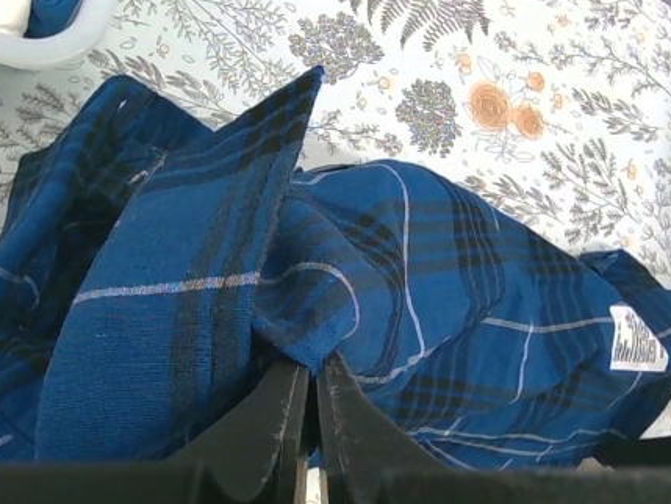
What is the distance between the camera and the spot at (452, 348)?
12.9 in
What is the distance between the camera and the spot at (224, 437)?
3.4 in
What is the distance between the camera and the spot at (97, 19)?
11.5 in
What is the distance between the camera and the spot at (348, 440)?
3.4 in
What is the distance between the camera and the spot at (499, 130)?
20.2 in
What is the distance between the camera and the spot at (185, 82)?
16.2 in
